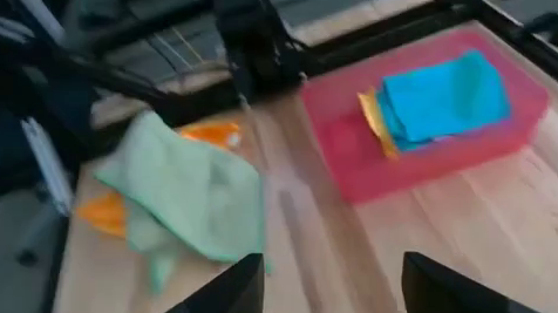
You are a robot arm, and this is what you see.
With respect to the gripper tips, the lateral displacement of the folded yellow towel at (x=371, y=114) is 83 millimetres right.
